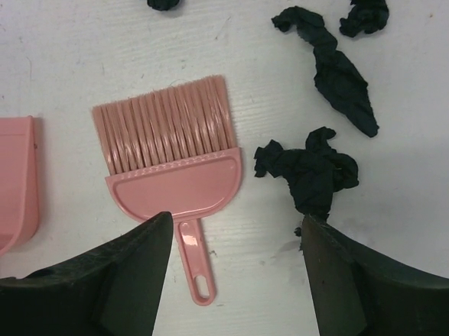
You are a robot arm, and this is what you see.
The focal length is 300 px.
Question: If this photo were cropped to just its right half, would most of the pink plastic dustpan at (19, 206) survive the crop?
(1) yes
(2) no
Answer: 2

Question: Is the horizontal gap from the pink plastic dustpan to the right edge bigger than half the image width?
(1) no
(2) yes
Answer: 2

